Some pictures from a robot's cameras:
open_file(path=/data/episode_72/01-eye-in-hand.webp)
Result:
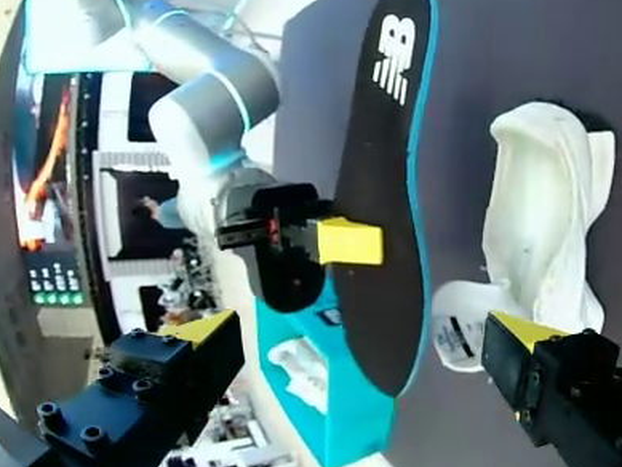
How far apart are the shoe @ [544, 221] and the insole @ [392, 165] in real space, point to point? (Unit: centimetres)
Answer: ~18.2 centimetres.
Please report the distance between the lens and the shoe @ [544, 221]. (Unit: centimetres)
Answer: ~24.9 centimetres.
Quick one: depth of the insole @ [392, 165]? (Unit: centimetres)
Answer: ~17.3 centimetres.
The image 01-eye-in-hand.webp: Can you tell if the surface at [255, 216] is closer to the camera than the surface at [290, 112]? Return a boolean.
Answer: True
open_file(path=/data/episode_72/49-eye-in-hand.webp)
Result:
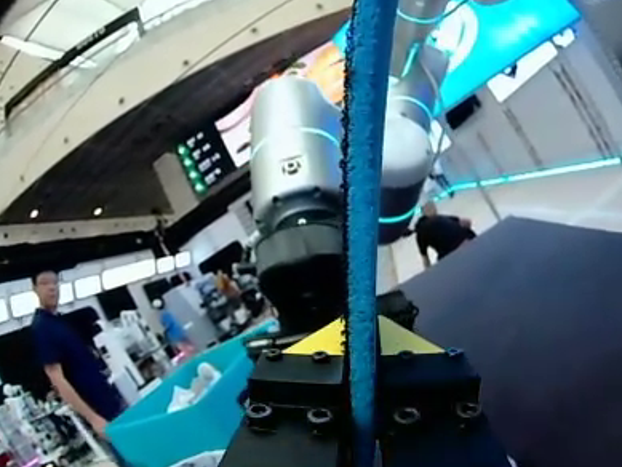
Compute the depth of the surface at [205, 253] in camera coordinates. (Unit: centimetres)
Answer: ~700.9 centimetres.
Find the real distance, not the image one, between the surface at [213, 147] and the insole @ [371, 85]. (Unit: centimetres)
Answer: ~723.3 centimetres.
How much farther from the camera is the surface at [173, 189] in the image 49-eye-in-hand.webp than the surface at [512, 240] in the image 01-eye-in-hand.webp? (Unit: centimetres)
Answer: 669.8 centimetres.
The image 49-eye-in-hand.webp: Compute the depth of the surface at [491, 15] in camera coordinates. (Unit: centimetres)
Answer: ~100.8 centimetres.
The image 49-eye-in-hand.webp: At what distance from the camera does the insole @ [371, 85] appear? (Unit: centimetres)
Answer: ~5.8 centimetres.
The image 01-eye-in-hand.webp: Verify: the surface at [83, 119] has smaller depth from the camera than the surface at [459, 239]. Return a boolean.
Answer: False
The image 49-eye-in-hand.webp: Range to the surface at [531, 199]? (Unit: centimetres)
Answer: ~334.5 centimetres.
